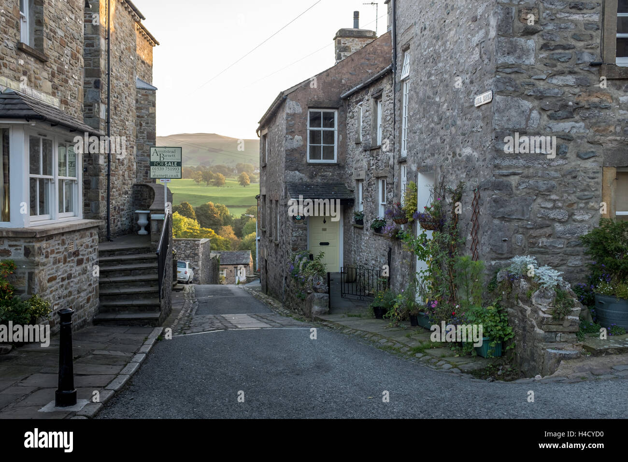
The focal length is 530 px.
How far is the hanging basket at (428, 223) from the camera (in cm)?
908.2
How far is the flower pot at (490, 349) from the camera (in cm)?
698.0
